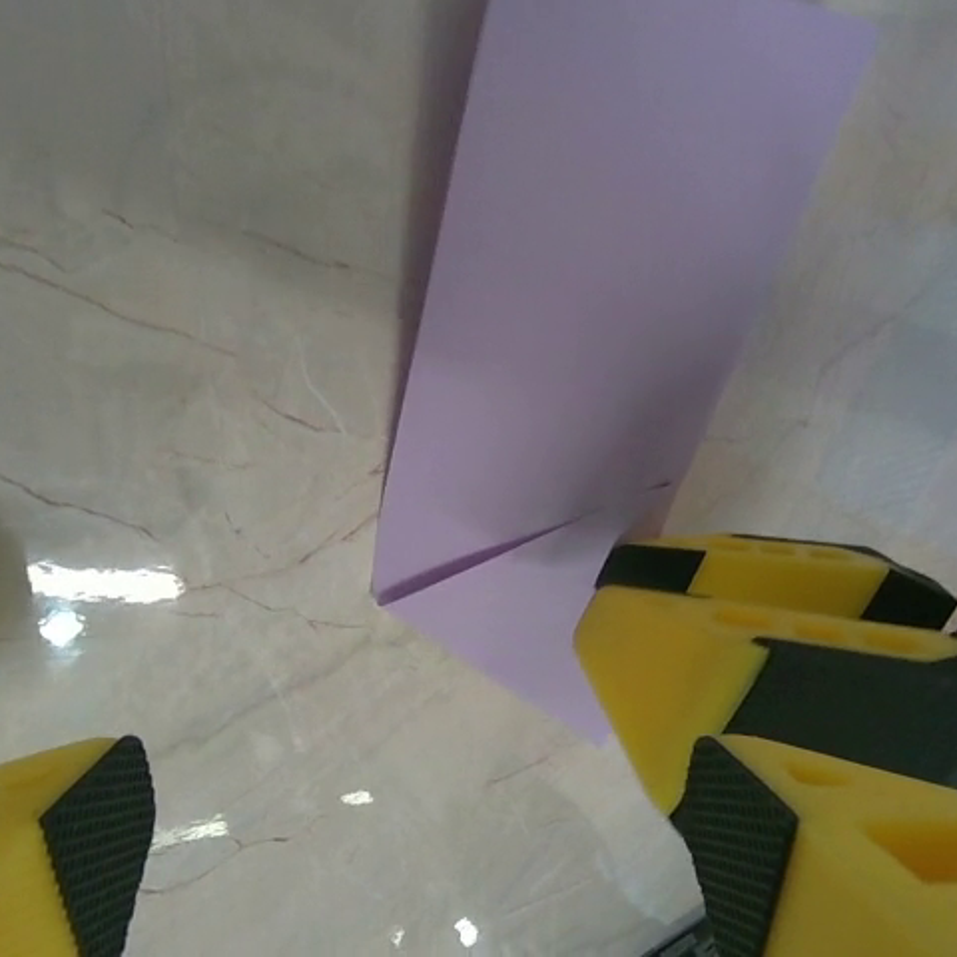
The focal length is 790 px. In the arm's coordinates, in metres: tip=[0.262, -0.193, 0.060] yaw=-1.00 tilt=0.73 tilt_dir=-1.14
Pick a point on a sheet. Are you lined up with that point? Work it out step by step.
Sheet: at (621, 321)
Spot straight below the gripper: (225, 599)
Offset right in the picture ≈ 0.091 m
Offset up in the picture ≈ 0.023 m
Picture right, in the arm's axes = (cos(yaw), sin(yaw)) = (cos(-1.00), sin(-1.00)) = (0.540, -0.841)
Picture up, in the arm's axes = (-sin(yaw), cos(yaw)) = (0.841, 0.540)
Move = offset right × picture right + offset up × picture up = 0.091 × (0.540, -0.841) + 0.023 × (0.841, 0.540) = (0.068, -0.064) m
Goal = tip + move = (0.262, -0.193) + (0.068, -0.064) = (0.330, -0.257) m
Length of the move = √(0.068² + (-0.064)²) = 0.093 m
Lined up (within 0.02 m)? 0.093 ≥ 0.02, so no
